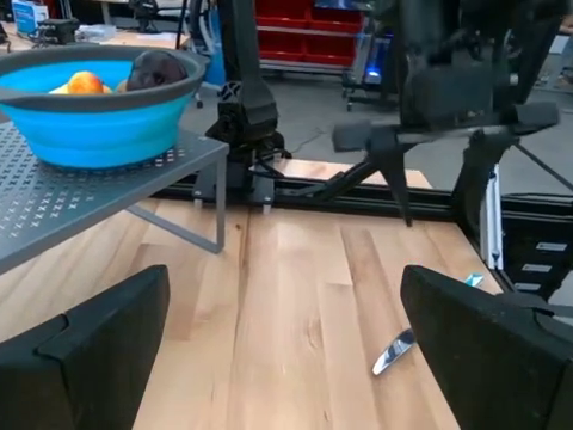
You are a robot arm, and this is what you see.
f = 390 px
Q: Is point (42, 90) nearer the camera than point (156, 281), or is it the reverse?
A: point (156, 281)
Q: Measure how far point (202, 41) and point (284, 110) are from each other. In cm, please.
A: ~92 cm
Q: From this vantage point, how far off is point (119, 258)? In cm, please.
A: ~47 cm
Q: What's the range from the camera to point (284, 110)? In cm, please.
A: ~353 cm
